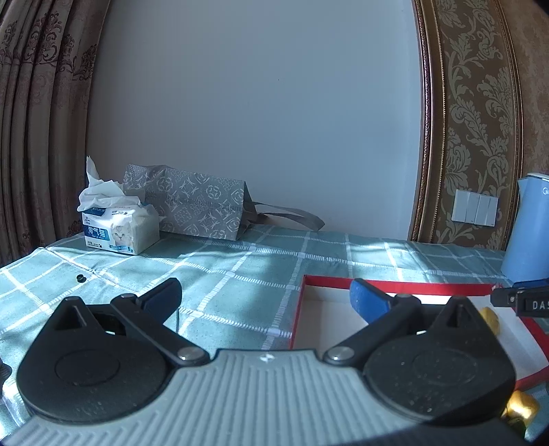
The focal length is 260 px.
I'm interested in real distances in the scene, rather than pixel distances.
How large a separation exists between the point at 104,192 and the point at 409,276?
560 millimetres

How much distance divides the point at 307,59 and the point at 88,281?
2.509 feet

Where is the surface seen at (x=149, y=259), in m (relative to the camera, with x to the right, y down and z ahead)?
(-0.196, 0.071, 0.396)

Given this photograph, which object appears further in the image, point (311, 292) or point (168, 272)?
point (168, 272)

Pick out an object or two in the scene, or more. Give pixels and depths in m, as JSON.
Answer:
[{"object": "grey patterned bag", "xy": [199, 202], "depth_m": 0.503}, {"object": "tissue pack", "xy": [120, 230], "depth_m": 0.385}]

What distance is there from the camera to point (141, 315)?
0.078m

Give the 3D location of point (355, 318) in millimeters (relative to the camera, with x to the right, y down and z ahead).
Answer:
(104, 118, 270)

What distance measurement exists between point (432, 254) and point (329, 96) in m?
0.502

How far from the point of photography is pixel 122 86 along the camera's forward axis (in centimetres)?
80.6

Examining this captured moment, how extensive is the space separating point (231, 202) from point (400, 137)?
0.501 metres

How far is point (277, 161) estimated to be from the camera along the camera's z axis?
737mm

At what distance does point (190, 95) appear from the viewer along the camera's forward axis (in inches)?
29.90

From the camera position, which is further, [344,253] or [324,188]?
[324,188]

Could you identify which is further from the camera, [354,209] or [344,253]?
[354,209]

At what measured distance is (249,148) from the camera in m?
0.751

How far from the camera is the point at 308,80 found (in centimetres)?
66.5

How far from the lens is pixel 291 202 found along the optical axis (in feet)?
2.457

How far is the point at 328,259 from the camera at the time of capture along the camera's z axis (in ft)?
1.429
